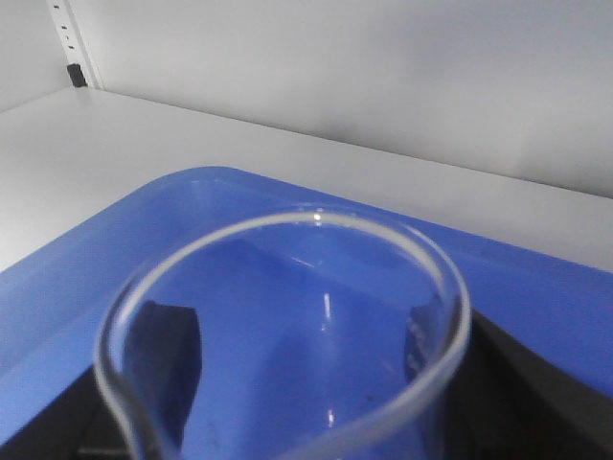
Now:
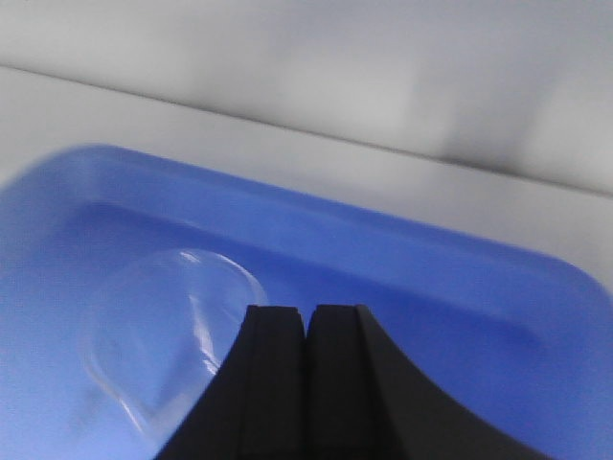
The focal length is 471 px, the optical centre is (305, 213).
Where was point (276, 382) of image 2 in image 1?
on the gripper
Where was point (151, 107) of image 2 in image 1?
[293, 145]
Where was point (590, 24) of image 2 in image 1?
out of view
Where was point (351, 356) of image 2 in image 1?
on the gripper
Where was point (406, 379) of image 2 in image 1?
on the gripper
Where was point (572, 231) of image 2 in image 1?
out of view
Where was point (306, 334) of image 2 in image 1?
on the gripper
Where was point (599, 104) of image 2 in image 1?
out of view
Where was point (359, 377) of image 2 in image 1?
on the gripper
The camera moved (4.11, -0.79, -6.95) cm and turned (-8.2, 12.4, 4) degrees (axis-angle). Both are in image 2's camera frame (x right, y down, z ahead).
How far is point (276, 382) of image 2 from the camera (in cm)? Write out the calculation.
In image 1: it moves with the camera, so can't triangulate
Depth: about 7.8 cm
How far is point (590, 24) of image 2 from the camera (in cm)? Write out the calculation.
In image 1: out of view, so can't triangulate
Depth: about 25.3 cm
